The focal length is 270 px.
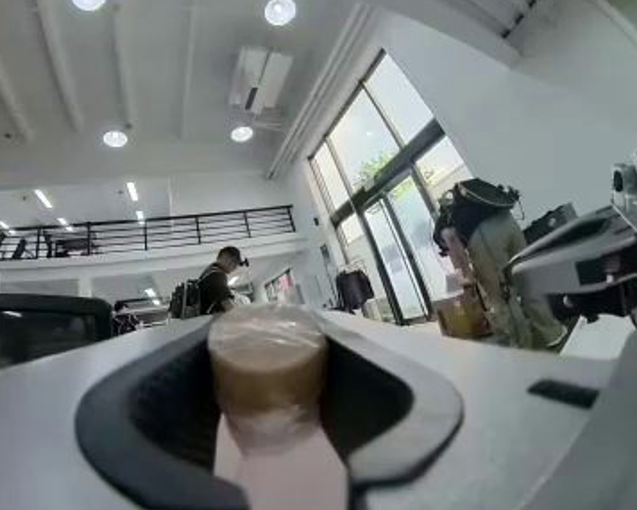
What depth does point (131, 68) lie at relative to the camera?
3536 millimetres

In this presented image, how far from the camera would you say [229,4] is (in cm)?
309.9

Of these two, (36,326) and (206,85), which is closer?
(36,326)

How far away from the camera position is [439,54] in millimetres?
3038

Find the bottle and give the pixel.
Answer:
[269,485]

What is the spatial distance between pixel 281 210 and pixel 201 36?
4661 mm

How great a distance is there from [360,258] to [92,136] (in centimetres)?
683.9

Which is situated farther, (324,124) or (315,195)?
(315,195)

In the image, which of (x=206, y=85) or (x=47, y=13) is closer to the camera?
(x=47, y=13)

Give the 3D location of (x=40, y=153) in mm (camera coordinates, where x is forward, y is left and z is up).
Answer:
(3708, 6053, 1888)

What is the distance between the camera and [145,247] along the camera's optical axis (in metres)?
5.16

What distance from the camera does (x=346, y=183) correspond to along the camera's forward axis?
595.2 centimetres

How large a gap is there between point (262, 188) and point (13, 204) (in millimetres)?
6281

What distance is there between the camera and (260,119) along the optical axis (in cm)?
567.0

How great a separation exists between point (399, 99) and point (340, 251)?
3.54 metres

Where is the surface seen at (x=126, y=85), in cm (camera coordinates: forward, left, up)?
(368.6, 371.0, 318.8)

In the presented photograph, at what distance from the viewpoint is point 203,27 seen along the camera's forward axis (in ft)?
10.96

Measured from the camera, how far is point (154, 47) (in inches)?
132.17
